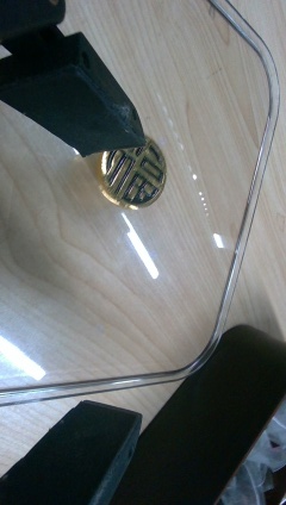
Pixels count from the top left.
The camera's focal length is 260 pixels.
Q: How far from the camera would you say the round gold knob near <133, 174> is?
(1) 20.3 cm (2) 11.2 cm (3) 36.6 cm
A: 2
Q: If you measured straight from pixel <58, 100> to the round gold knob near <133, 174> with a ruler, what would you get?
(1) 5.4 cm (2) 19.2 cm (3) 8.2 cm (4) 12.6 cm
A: 1
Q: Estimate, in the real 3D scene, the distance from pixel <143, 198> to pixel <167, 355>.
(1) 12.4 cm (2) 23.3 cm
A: 1
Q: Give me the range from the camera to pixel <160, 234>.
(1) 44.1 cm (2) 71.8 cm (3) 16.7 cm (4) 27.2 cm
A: 3
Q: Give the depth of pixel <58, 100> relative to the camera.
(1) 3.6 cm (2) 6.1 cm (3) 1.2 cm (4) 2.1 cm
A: 2
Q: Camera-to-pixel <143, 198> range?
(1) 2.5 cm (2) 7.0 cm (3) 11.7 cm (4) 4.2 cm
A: 3
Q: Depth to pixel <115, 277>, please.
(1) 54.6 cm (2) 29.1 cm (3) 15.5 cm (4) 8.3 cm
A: 3
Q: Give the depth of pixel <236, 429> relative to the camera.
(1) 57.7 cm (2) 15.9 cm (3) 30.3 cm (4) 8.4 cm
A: 2
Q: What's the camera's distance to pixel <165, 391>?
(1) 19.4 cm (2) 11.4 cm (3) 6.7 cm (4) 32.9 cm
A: 1
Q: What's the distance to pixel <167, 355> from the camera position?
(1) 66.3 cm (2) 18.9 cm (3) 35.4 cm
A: 2
